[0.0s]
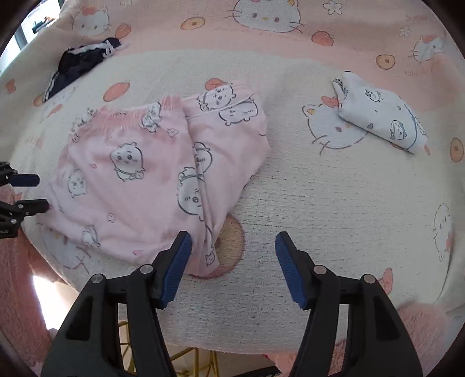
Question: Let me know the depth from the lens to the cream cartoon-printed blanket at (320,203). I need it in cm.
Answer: 16.9 cm

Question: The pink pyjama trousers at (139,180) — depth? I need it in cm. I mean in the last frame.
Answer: 14.6 cm

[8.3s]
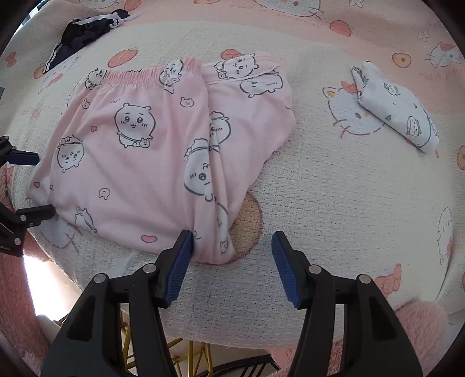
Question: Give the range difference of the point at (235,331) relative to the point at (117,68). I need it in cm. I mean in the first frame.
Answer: -15.3 cm

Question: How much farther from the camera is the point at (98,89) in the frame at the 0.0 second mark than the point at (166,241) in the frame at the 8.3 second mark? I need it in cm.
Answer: 13.2 cm

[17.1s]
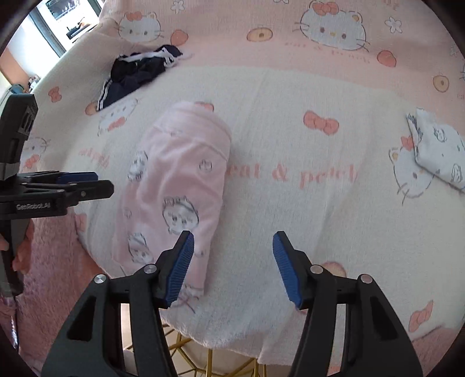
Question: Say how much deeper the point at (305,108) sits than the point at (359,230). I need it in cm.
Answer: 7.1 cm

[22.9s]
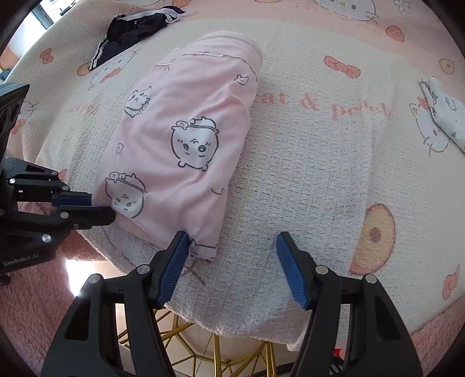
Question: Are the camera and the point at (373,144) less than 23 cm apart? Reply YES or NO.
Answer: YES

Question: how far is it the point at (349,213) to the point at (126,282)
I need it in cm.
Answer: 14.6 cm

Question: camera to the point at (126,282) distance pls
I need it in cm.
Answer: 6.5 cm

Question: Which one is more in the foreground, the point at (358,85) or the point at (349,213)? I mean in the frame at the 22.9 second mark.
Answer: The point at (349,213)

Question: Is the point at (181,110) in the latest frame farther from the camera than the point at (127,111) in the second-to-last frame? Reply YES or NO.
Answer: NO

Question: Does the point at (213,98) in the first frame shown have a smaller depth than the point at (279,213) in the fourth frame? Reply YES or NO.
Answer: NO

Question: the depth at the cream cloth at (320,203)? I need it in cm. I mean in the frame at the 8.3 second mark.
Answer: 13.8 cm

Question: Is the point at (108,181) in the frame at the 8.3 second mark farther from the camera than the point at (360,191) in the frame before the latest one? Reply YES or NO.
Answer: NO

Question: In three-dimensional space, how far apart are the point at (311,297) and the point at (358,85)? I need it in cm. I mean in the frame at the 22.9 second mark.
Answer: 21.7 cm

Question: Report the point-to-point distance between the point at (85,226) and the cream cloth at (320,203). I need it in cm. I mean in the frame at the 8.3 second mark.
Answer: 20.3 cm

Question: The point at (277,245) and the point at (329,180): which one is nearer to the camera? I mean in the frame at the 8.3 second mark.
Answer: The point at (277,245)

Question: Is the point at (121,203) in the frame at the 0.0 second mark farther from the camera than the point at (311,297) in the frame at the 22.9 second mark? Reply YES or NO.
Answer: YES

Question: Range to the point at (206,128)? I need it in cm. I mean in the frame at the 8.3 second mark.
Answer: 13.0 cm

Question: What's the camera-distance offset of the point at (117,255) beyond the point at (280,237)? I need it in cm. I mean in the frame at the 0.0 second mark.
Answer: 2.1 cm

